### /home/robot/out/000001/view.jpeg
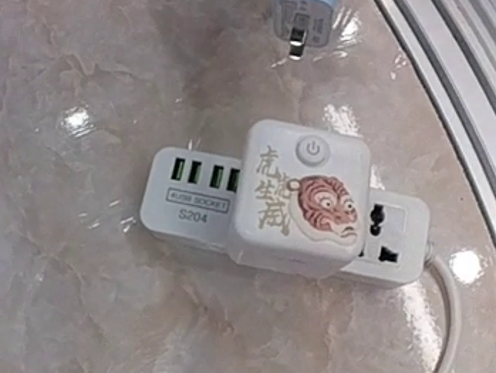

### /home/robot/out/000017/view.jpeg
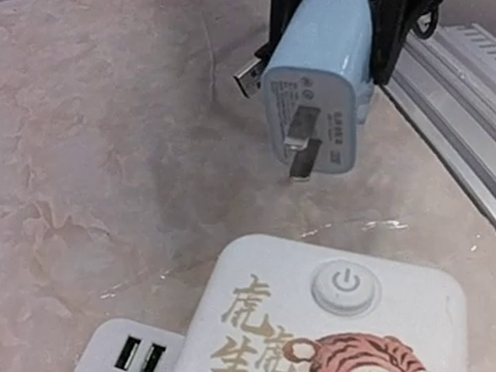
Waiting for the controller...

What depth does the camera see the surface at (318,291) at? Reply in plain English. About 96 mm.
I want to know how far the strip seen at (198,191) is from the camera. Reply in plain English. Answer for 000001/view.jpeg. Its depth is about 272 mm.
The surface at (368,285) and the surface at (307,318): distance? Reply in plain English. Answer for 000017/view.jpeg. Somewhere around 15 mm.
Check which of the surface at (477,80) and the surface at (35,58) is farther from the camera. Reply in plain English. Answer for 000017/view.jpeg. The surface at (35,58) is further.
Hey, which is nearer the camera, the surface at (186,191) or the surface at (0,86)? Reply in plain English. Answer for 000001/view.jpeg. The surface at (186,191), it seems.
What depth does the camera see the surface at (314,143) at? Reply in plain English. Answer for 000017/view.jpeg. Depth: 139 mm.
